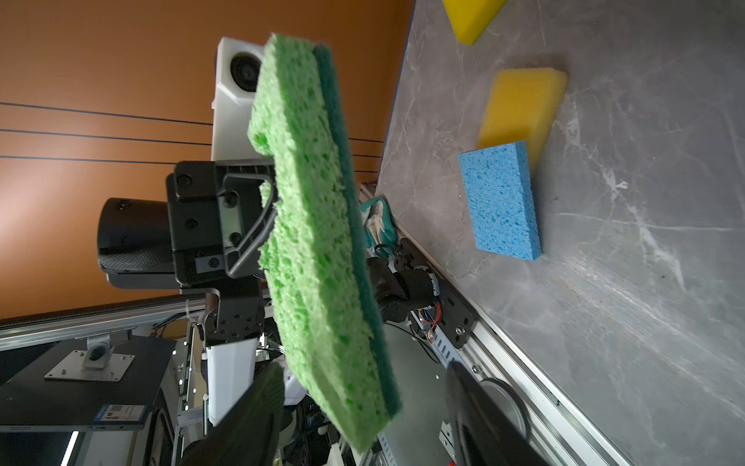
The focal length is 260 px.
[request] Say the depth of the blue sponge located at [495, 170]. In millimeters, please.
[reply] Depth: 285 mm.
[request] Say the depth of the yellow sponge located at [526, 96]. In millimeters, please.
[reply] Depth: 272 mm.
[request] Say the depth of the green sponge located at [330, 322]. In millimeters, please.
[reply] Depth: 75 mm.
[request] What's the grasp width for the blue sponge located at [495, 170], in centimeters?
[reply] Maybe 7.3 cm.
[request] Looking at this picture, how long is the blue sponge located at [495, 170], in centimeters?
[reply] Best guess, 11.9 cm.
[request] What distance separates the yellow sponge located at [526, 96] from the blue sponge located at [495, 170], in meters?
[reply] That's roughly 0.076 m.
